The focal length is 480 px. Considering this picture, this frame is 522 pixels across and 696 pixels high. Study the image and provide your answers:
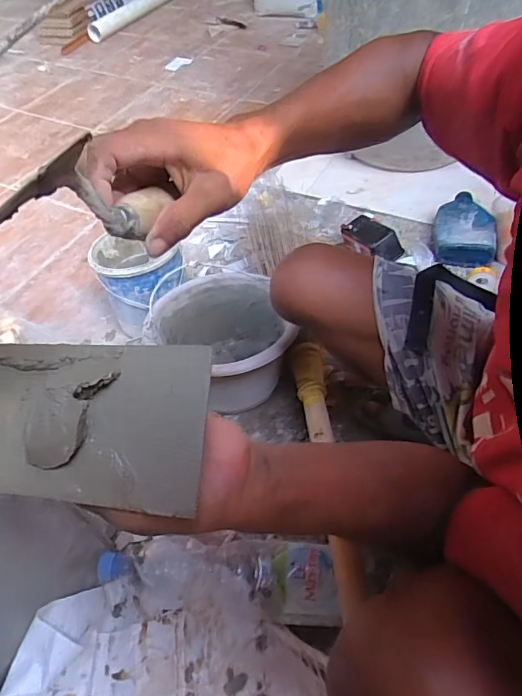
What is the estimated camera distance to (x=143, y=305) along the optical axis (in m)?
0.949

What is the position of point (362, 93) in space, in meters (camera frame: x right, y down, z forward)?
(0.084, -0.212, 0.398)

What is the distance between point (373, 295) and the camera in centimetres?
53.6

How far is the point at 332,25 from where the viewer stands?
109.0 cm

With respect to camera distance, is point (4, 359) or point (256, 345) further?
point (256, 345)

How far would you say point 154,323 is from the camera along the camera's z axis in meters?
0.760

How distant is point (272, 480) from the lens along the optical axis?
0.282 meters

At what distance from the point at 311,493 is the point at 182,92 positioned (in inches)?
69.43

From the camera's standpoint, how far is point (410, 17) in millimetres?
913

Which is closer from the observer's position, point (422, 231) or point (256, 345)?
point (256, 345)

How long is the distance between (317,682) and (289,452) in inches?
15.12

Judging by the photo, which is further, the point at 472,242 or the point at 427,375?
the point at 472,242

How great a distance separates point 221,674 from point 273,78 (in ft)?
5.765

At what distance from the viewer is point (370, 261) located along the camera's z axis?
0.551 metres

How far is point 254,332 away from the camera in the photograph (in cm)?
88.4

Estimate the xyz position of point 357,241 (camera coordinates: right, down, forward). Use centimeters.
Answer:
(20.5, -22.6, 101.3)

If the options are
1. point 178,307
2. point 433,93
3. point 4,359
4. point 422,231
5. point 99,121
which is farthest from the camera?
point 99,121

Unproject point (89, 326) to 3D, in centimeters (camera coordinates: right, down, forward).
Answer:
(-38.6, -4.9, 107.4)

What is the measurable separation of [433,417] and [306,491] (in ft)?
1.044

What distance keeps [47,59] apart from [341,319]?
2077 mm

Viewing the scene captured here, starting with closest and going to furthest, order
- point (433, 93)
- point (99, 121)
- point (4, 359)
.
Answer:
point (4, 359), point (433, 93), point (99, 121)

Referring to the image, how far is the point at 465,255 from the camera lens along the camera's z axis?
990mm

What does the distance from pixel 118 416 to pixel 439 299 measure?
0.422 m
